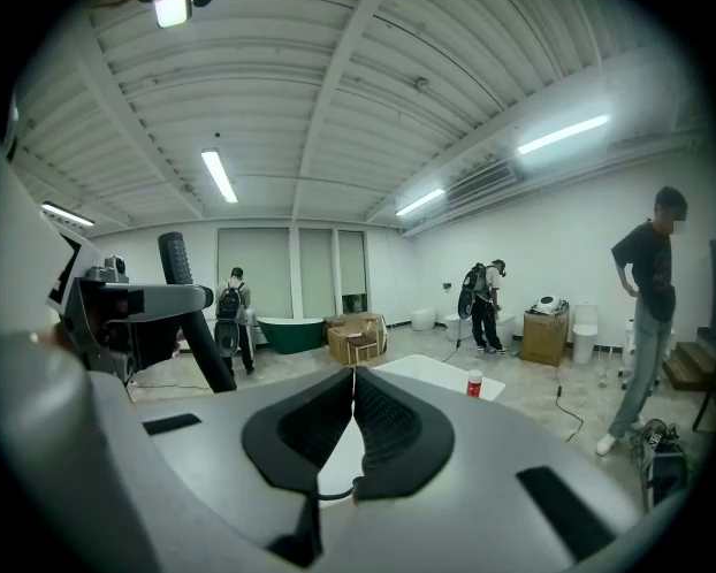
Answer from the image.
depth of the spot at pixel (360, 125)	1.52 m
extra camera distance the spot at pixel (495, 328) compared to the spot at pixel (455, 386)	1.22 m
the spot at pixel (494, 153) camera range	1.72 m
camera proximity the spot at pixel (457, 288) vs the spot at pixel (401, 327)	the spot at pixel (457, 288)
